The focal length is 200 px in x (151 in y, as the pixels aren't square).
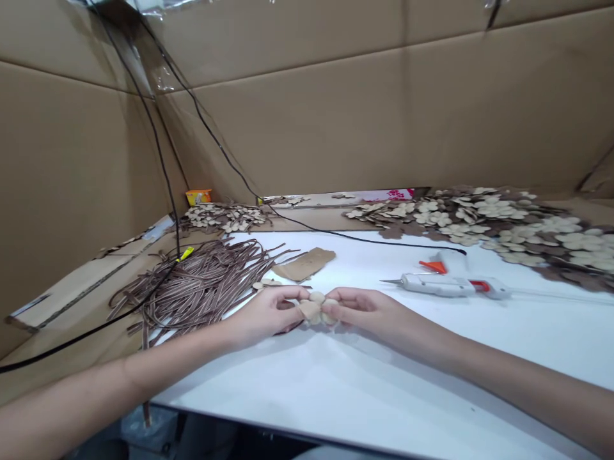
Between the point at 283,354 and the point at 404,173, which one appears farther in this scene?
the point at 404,173

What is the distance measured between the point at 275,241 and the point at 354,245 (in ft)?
0.550

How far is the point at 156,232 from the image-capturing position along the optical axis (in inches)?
19.90

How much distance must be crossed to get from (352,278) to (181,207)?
21.25 inches

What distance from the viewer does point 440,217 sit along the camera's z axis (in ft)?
1.670

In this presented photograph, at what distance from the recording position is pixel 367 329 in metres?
0.218

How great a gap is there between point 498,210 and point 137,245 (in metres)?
0.811

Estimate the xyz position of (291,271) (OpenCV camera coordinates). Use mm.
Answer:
(-30, 97, 366)

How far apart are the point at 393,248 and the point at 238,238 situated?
333mm

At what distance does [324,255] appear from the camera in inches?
16.25

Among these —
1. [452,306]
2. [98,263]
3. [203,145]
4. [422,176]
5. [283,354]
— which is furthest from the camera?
[422,176]

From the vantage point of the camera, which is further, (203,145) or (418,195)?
(418,195)

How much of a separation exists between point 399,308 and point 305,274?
15.7 centimetres

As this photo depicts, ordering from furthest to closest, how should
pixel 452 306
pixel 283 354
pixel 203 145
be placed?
pixel 203 145 → pixel 452 306 → pixel 283 354

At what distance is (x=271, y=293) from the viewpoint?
0.776 feet

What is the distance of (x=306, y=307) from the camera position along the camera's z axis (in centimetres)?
23.4

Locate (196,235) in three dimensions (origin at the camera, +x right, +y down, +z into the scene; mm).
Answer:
(-288, 18, 482)

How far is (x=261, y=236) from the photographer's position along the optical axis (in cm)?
49.4

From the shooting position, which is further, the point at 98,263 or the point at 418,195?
the point at 418,195

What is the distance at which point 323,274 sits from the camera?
36.4 cm

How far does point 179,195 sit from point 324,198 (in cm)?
48.7

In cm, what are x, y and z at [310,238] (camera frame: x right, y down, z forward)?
(0.5, 2.5, 47.9)

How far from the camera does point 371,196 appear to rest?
0.703m
